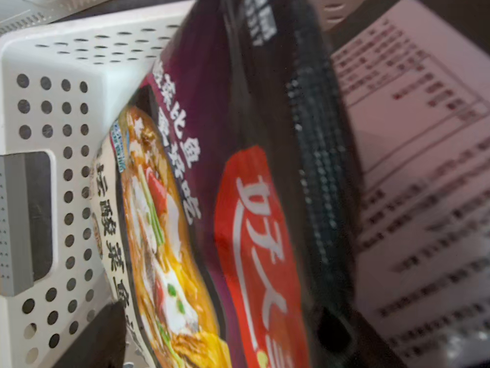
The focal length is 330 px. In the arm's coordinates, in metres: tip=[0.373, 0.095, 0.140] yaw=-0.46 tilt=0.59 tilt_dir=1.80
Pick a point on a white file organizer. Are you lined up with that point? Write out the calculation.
White file organizer: pixel (95, 54)
Where the gripper would land: (302, 217)
Offset right in the image ≈ -0.124 m
Offset up in the image ≈ 0.096 m
Image right, in the arm's axes = (cos(yaw), sin(yaw)) = (cos(-0.46), sin(-0.46)) = (0.896, -0.444)
Image up, in the arm's axes = (-sin(yaw), cos(yaw)) = (0.444, 0.896)
Move = offset right × image right + offset up × image up = -0.124 × (0.896, -0.444) + 0.096 × (0.444, 0.896) = (-0.068, 0.141) m
New position = tip + move = (0.373, 0.095) + (-0.068, 0.141) = (0.305, 0.236) m
Distance to move = √((-0.068)² + 0.141²) = 0.157 m
Lined up (within 0.02 m)? 0.157 ≥ 0.02, so no
